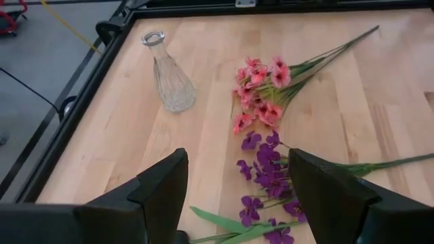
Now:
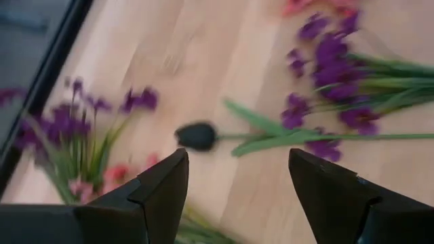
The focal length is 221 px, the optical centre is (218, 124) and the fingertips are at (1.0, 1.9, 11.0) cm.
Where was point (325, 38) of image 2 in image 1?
[261, 149]
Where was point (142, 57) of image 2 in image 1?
[119, 176]
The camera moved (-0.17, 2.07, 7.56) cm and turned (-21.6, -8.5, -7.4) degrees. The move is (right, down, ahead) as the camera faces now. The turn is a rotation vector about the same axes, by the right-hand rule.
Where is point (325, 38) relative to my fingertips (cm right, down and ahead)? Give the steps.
In image 1: (261, 149)
Lens distortion: small
Without the rotation = (261, 149) rotated by (21.6, 8.5, 7.4) degrees = (300, 72)
Parallax in y = 72 - 38 = 34 px
Pixels from centre = 72 - 124 = -52 px
Depth = (focal length * move down - pixels from centre * move ahead) / parallax = (221 * 2.07 - (-52) * 7.56) / 34 = (457.47 - (-393.12)) / 34 = 850.59 / 34 = 25.0 cm
Right of the camera = (x - centre x) * depth / focal length = (325 - 218) * 25.0 / 221 = 12.1 cm
Down from the camera = (y - centre y) * depth / focal length = (38 - 124) * 25.0 / 221 = -9.7 cm
From the fingertips = (right, down, depth) - fingertips = (12.1, -9.7, 25.0) - (1.0, 1.9, 11.0) = (11.1, -11.6, 14.0) cm
Would the fingertips close on that exact spot? no
